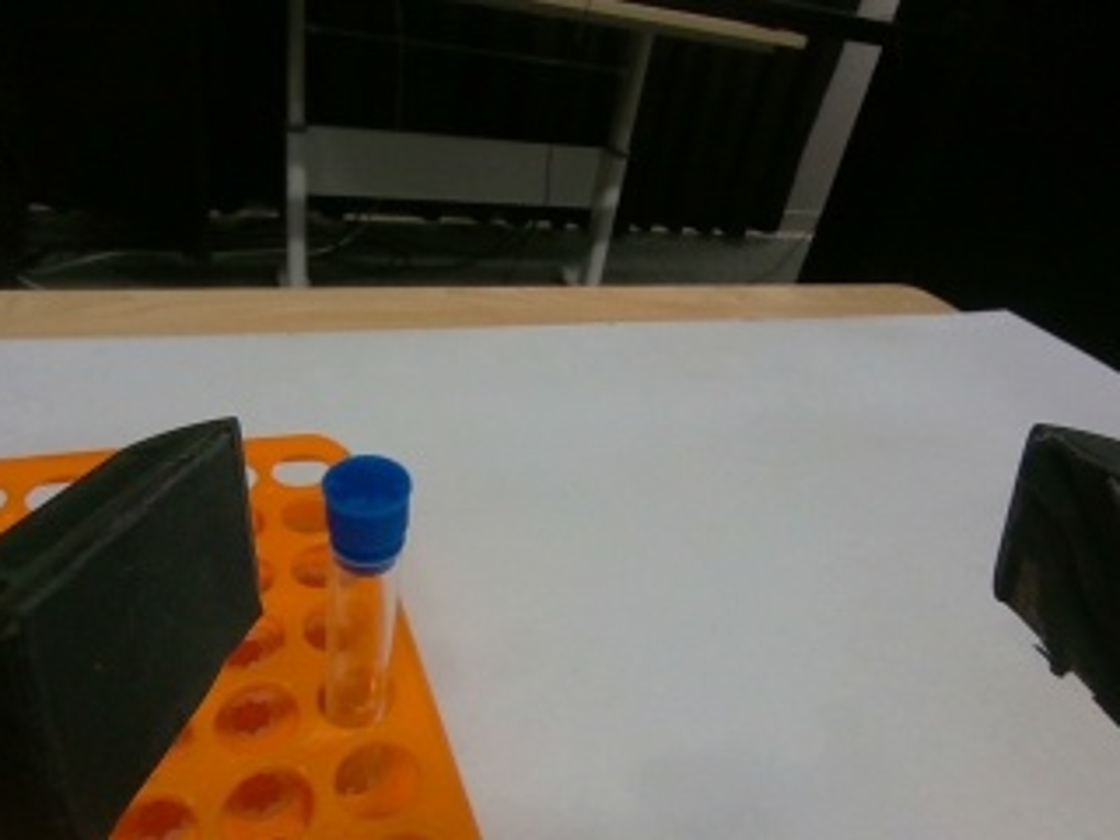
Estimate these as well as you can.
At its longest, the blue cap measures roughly 2cm.
